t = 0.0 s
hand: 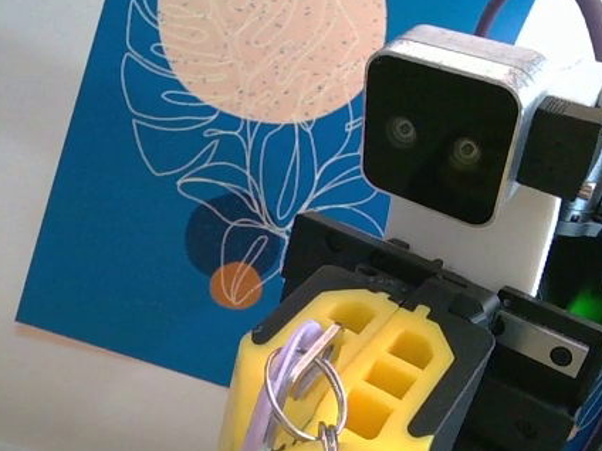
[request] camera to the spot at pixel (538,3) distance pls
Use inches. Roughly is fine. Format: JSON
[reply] {"answer_in": 24}
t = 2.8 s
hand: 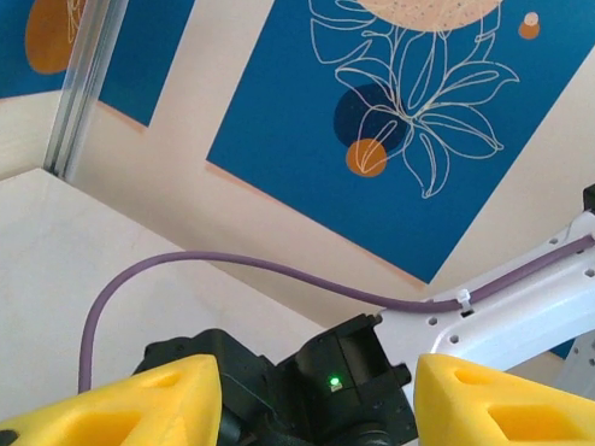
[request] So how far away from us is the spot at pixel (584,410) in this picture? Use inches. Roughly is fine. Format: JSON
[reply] {"answer_in": 3}
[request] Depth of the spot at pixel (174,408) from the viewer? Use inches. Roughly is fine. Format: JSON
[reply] {"answer_in": 3}
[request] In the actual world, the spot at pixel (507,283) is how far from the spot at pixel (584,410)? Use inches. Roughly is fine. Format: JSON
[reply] {"answer_in": 10}
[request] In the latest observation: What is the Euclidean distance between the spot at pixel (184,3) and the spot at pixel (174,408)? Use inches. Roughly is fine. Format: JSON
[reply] {"answer_in": 29}
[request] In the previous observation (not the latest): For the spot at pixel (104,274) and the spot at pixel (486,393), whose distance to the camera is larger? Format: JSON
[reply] {"answer": "spot at pixel (104,274)"}
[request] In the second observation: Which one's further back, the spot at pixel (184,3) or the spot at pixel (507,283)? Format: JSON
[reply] {"answer": "spot at pixel (184,3)"}
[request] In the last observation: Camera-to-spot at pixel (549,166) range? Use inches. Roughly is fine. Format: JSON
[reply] {"answer_in": 26}
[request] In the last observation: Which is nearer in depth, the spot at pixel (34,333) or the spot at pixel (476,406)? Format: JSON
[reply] {"answer": "spot at pixel (476,406)"}
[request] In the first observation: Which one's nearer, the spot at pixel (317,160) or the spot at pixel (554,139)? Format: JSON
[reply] {"answer": "spot at pixel (554,139)"}
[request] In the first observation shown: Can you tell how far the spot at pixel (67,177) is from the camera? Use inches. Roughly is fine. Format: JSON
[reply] {"answer_in": 25}
